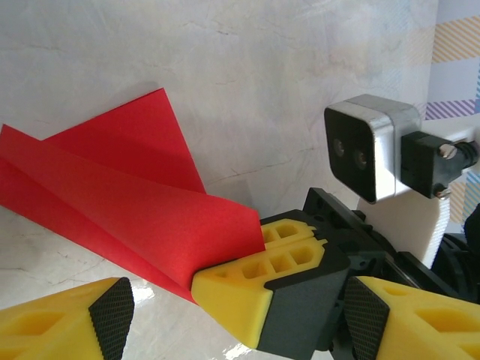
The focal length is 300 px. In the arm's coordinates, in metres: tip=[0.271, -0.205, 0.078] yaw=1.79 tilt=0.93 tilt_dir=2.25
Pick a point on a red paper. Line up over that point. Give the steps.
Red paper: pixel (162, 232)
Spot straight below the gripper: (151, 259)
Gap right in the picture ≈ 0.002 m
Gap up in the picture ≈ 0.012 m
Picture right, in the arm's axes = (cos(yaw), sin(yaw)) = (cos(1.79), sin(1.79)) = (-0.217, 0.976)
Picture up, in the arm's axes = (-sin(yaw), cos(yaw)) = (-0.976, -0.217)
Move = gap right * picture right + gap up * picture up = 0.002 * (-0.217, 0.976) + 0.012 * (-0.976, -0.217) = (-0.012, -0.001) m
Goal = tip + move = (0.271, -0.205) + (-0.012, -0.001) = (0.259, -0.206) m
Length of the move = sqrt((-0.012)^2 + (-0.001)^2) = 0.012 m
Lined up before the move (within 0.02 m)? 0.012 < 0.02, so yes
